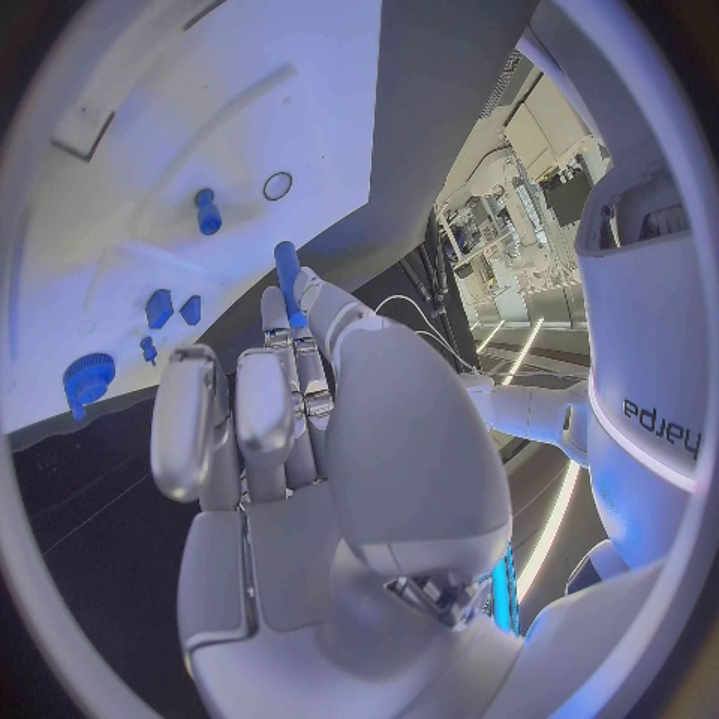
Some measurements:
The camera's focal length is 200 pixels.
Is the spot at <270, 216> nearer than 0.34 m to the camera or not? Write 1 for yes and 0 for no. 1
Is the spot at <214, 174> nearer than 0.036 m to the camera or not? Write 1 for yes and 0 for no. 0
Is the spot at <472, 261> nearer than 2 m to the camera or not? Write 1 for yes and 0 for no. 0
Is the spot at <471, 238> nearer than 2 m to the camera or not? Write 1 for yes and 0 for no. 0
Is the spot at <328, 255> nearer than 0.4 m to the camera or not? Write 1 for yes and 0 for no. 1
